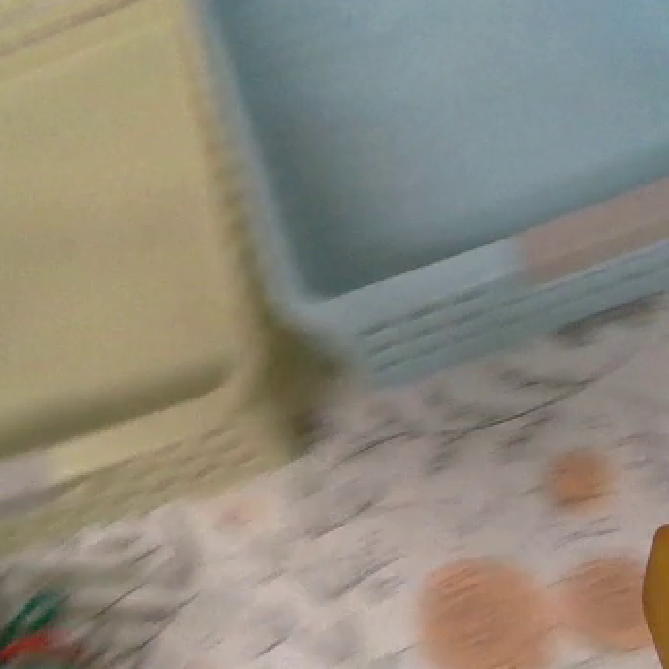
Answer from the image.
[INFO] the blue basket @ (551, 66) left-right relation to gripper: Right.
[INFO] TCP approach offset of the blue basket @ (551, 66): 0.275 meters.
